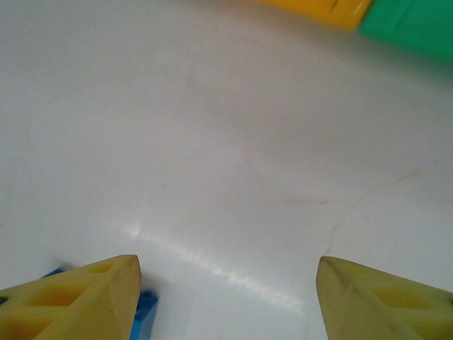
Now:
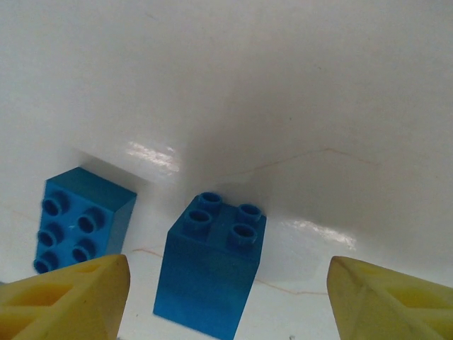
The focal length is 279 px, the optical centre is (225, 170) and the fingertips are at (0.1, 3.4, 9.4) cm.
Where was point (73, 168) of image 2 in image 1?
[55, 269]
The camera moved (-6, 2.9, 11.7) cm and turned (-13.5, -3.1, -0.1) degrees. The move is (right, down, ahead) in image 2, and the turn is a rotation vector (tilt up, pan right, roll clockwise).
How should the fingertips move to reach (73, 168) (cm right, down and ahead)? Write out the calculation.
Match in image 1: (55, 269)
Lens distortion: too large to triangulate
Estimated depth ≈ 13.0 cm
Right of the camera = (x − centre x) × depth ÷ focal length = (73 − 225) × 13.0 ÷ 279 = -7.1 cm
Down from the camera = (y − centre y) × depth ÷ focal length = (168 − 170) × 13.0 ÷ 279 = -0.1 cm
Offset = (right, down, depth) − fingertips = (-7.1, -0.1, 13.0) − (0.1, 3.4, 9.4) = (-7.2, -3.5, 3.6) cm
Would the fingertips close on that exact spot? no
